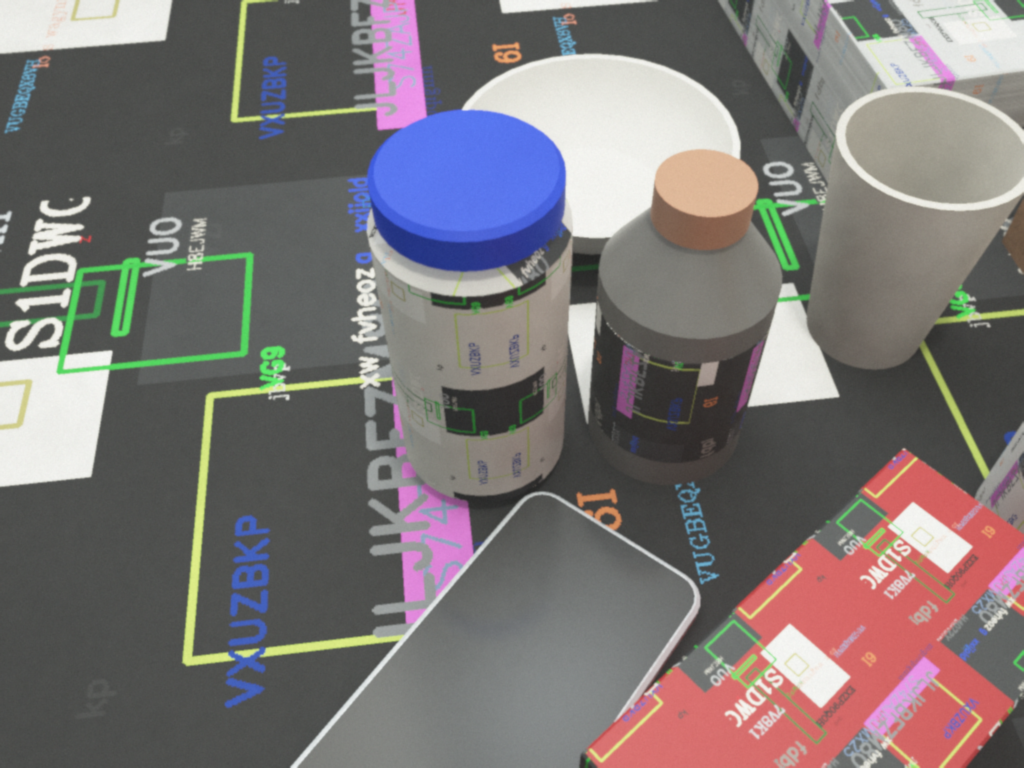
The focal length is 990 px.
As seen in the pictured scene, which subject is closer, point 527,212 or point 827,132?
point 527,212

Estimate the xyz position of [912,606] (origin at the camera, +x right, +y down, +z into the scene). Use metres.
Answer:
(0.102, 0.057, 0.252)

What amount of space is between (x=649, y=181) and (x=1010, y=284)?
6.42 inches

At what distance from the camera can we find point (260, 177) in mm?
476

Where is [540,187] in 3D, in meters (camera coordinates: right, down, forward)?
(0.008, -0.053, 0.267)

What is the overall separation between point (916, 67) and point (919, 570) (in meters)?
0.24

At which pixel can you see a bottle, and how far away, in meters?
[681, 322], 0.299 meters

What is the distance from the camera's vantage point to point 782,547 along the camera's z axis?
349 millimetres

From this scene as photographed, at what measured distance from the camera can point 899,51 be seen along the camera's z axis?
41.4 centimetres

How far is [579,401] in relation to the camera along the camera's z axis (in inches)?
15.34

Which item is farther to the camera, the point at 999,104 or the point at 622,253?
the point at 999,104

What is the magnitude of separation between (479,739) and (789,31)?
36.1cm

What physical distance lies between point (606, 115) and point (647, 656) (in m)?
0.27

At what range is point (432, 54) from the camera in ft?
1.76

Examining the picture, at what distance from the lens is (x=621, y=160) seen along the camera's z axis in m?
0.47

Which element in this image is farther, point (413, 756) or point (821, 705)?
point (413, 756)

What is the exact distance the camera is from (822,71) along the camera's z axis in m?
0.45

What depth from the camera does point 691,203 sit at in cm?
28.3
